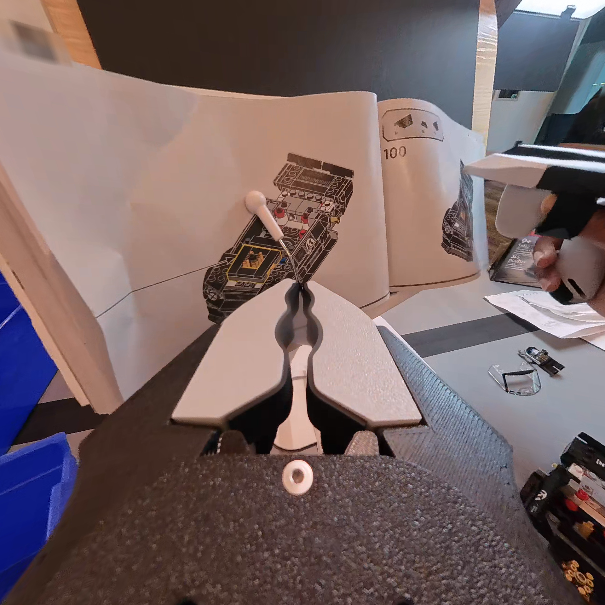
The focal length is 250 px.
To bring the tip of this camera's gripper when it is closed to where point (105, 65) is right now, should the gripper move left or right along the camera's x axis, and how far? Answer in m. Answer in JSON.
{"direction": "left", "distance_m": 0.071}

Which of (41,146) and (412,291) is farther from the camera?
(412,291)

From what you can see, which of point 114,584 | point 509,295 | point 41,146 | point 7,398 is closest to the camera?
point 114,584

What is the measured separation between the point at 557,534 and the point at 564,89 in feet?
22.668

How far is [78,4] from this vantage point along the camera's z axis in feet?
0.286

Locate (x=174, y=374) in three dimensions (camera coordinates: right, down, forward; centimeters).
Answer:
(-3.8, 2.1, 7.4)

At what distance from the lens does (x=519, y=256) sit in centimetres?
47.4

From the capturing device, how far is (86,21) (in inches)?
3.50

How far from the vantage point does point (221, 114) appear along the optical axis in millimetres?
107

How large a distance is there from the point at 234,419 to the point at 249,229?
90 mm

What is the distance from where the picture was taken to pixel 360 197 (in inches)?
5.88

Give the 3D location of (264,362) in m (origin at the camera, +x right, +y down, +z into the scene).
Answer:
(-0.012, 0.019, 0.079)

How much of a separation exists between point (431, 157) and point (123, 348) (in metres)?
0.220

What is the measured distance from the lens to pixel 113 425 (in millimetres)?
60

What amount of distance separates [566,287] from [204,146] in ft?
0.988

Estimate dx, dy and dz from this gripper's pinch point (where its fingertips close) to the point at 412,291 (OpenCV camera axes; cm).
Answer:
(8.8, 0.1, 5.6)

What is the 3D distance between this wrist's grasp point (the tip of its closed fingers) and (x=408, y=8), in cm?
18.8

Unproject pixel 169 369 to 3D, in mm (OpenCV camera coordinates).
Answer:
(-39, 20, 75)

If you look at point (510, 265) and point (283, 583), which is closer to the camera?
point (283, 583)

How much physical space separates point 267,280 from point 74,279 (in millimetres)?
77

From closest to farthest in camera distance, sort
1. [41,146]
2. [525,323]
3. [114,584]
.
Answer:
[114,584], [41,146], [525,323]

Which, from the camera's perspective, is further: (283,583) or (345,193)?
(345,193)

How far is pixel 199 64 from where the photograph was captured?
109 millimetres

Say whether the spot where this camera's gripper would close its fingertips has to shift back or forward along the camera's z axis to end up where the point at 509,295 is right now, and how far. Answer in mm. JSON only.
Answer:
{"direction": "forward", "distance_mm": 330}

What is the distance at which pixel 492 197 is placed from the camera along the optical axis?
0.592 m

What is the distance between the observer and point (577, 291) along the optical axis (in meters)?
0.218
